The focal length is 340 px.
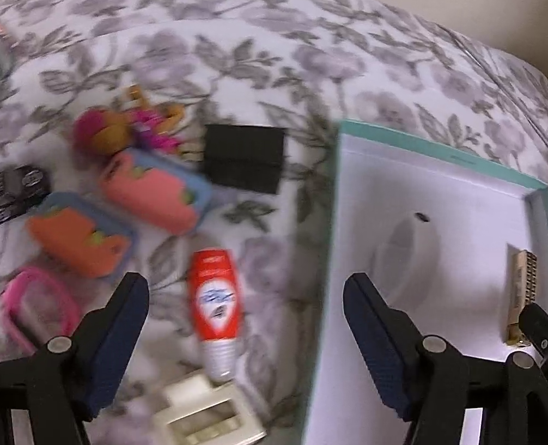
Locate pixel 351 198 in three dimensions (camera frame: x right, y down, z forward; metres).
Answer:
(0.055, -0.016, 0.235)

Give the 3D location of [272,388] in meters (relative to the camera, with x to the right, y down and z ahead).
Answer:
(0.001, 0.100, 0.184)

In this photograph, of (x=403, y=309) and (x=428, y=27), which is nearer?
(x=403, y=309)

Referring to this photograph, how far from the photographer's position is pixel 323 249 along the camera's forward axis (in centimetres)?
22.0

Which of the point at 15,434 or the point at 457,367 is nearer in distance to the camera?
the point at 457,367

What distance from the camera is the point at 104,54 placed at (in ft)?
0.820

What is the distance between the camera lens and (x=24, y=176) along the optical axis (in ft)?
0.608

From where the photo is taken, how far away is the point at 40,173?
191mm

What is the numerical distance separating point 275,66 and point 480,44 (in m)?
0.334

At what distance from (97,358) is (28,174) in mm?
186

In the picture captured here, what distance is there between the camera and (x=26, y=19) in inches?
10.33

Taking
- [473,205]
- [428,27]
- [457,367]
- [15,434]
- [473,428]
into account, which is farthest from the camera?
[428,27]

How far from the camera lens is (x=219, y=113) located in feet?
0.808

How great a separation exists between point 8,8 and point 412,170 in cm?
51.5

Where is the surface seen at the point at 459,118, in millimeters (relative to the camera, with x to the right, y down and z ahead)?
(192, -100, 293)

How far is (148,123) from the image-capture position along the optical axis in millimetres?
206

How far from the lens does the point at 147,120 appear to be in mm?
208

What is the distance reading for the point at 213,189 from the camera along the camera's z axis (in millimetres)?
223

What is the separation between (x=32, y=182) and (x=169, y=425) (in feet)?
0.587

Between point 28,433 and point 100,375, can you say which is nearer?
point 100,375

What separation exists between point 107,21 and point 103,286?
0.272 m

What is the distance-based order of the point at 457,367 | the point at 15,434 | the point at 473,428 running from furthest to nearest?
the point at 473,428, the point at 15,434, the point at 457,367

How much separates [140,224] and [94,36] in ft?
0.706
